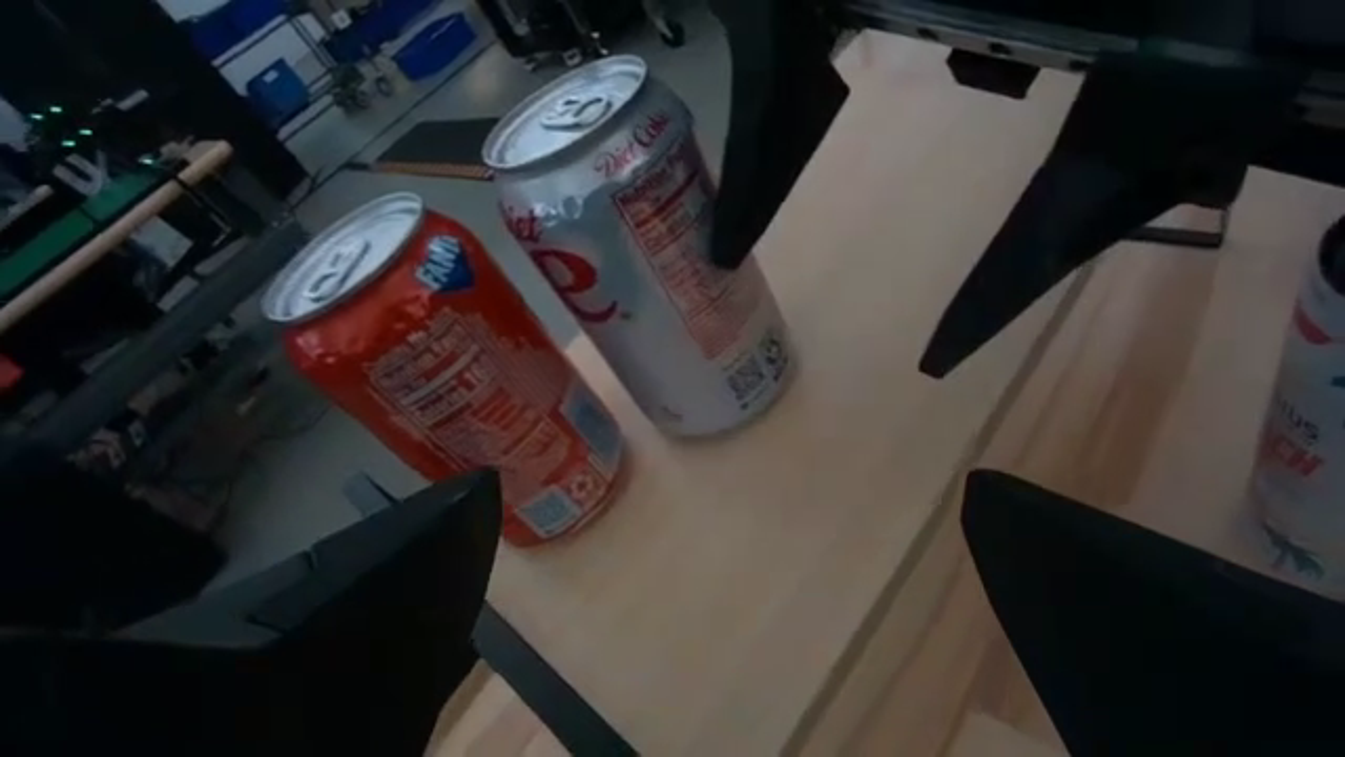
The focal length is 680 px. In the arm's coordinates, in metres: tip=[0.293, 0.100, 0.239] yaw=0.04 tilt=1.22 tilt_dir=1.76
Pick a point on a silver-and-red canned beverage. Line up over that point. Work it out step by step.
Silver-and-red canned beverage: at (1299, 453)
Spot straight below the gripper: (864, 732)
Error right in the picture ~ 0.152 m
Error up in the picture ~ 0.083 m
Picture right, in the arm's axes = (cos(yaw), sin(yaw)) = (cos(0.04), sin(0.04)) = (0.999, 0.040)
Picture up, in the arm's axes = (-sin(yaw), cos(yaw)) = (-0.040, 0.999)
Move = error right * picture right + error up * picture up = 0.152 * (0.999, 0.040) + 0.083 * (-0.040, 0.999) = (0.149, 0.089) m
Goal = tip + move = (0.293, 0.100) + (0.149, 0.089) = (0.442, 0.189) m
Length of the move = sqrt(0.149**2 + 0.089**2) = 0.174 m
Lined up before the move (within 0.02 m)? 0.174 >= 0.02, so no
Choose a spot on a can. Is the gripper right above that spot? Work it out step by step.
Can: at (604, 188)
Spot straight below the gripper: (864, 732)
Error right in the picture ~ -0.028 m
Error up in the picture ~ 0.108 m
Picture right, in the arm's axes = (cos(yaw), sin(yaw)) = (cos(0.04), sin(0.04)) = (0.999, 0.040)
Picture up, in the arm's axes = (-sin(yaw), cos(yaw)) = (-0.040, 0.999)
Move = error right * picture right + error up * picture up = -0.028 * (0.999, 0.040) + 0.108 * (-0.040, 0.999) = (-0.032, 0.107) m
Goal = tip + move = (0.293, 0.100) + (-0.032, 0.107) = (0.261, 0.207) m
Length of the move = sqrt((-0.032)**2 + 0.107**2) = 0.112 m
Lined up (within 0.02 m)? 0.112 >= 0.02, so no
